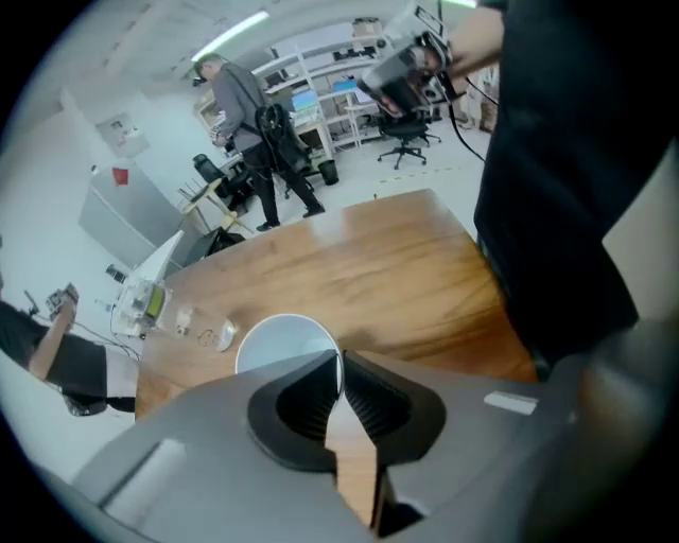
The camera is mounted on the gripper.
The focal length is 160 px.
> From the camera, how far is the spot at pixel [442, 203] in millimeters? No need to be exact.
290
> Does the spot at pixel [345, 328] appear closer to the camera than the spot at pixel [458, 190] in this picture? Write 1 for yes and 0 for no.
1
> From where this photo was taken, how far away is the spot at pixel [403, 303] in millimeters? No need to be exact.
213
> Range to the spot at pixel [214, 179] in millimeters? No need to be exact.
1893
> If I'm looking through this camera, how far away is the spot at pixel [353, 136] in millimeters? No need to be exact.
2341
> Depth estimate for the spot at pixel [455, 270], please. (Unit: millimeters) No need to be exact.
214
